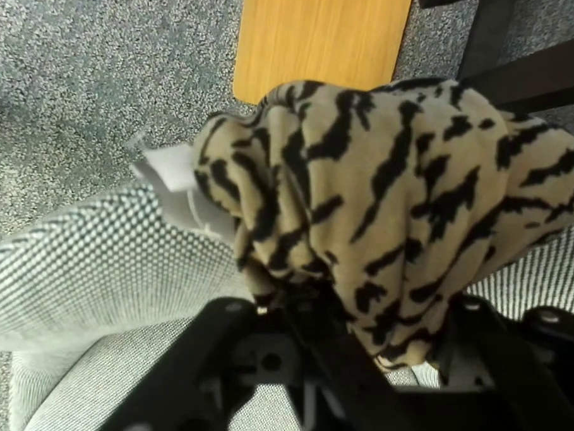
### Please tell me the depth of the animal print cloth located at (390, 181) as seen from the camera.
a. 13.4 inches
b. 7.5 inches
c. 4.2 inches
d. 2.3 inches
c

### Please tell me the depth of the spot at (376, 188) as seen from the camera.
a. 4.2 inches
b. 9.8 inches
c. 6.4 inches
a

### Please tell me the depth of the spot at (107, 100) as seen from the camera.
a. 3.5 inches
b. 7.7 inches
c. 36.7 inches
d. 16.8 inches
c

